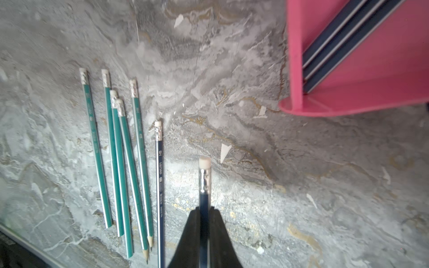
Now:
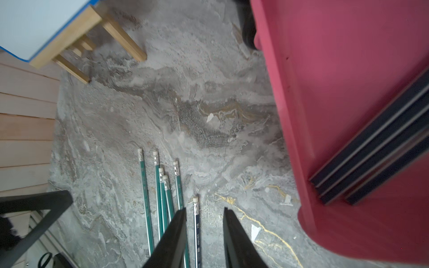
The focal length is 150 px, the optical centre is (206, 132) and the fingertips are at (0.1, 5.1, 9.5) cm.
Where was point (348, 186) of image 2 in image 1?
[338, 62]
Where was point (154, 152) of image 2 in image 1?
[104, 71]
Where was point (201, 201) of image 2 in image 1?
[165, 126]
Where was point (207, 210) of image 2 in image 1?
[171, 136]
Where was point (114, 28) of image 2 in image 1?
out of view
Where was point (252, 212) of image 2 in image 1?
[223, 130]
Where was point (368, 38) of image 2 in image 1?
out of view
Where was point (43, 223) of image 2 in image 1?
out of view
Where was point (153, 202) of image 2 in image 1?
[104, 136]
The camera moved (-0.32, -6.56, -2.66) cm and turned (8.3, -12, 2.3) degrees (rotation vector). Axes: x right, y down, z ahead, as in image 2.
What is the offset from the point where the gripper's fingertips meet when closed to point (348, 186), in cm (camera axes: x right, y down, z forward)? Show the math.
Same point in image 1: (338, 62)
Lens distortion: small
With the camera's turn undone = (338, 62) rotated by (-8.3, 12, -2.3) degrees = (391, 67)
Disparity in y = 67 - 186 = -119 px
Pixels from centre = 67 - 132 = -65 px
Depth = (focal length × move down - pixels from centre × move ahead) / disparity = (150 × (-6.56) - (-65) × (-2.66)) / (-119) = (-984 - 172.9) / (-119) = -1156.9 / (-119) = 9.7 cm
Right of the camera ≈ 9.3 cm
Down from the camera ≈ 3.3 cm
From the fingertips = (right, down, depth) - fingertips = (9.3, 3.3, 9.7) - (0.1, 5.1, 9.5) = (9.2, -1.8, 0.2) cm
Would the fingertips close on that exact spot? no
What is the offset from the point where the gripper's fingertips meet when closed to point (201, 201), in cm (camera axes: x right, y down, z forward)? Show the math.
Same point in image 1: (165, 126)
Lens distortion: small, but non-square pixels can throw off triangulation
Estimated depth ≈ 19.8 cm
Right of the camera ≈ -0.6 cm
Down from the camera ≈ 8.6 cm
From the fingertips = (right, down, depth) - fingertips = (-0.6, 8.6, 19.8) - (0.1, 5.1, 9.5) = (-0.7, 3.5, 10.3) cm
Would the fingertips close on that exact spot? no
